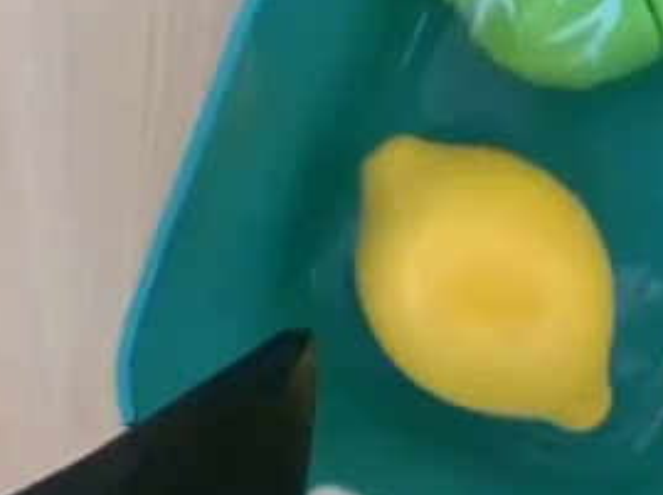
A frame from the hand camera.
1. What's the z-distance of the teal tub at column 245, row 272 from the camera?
Maybe 144mm.
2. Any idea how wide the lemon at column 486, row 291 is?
About 40mm.
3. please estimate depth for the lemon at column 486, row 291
The lemon at column 486, row 291 sits about 121mm away.
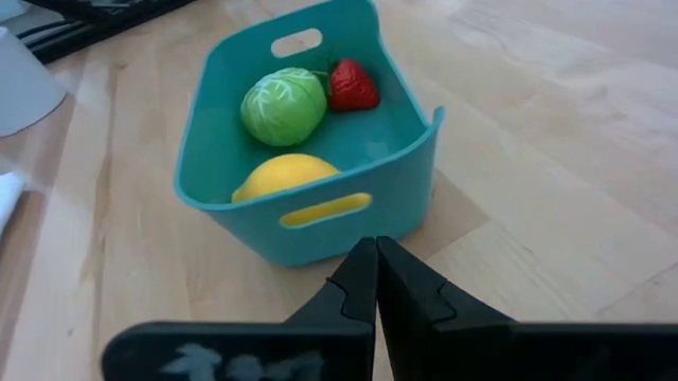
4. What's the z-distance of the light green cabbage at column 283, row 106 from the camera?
Maybe 191mm.
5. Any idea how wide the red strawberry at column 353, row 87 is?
About 30mm.
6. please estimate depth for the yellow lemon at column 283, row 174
The yellow lemon at column 283, row 174 sits about 148mm away.
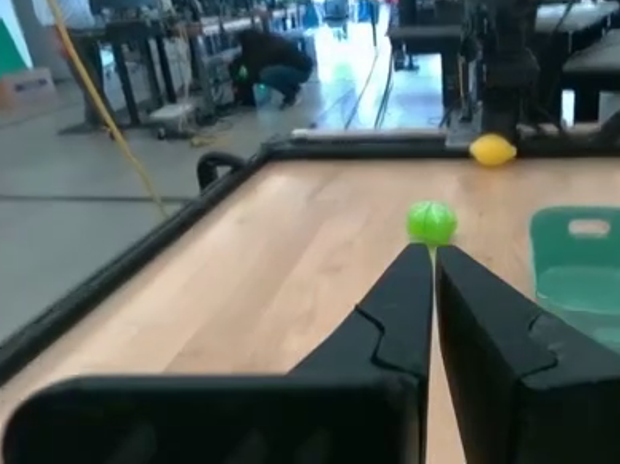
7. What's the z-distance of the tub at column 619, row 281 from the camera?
Maybe 418mm.
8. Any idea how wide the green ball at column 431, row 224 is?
About 47mm.
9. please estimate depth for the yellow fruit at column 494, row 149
The yellow fruit at column 494, row 149 sits about 693mm away.
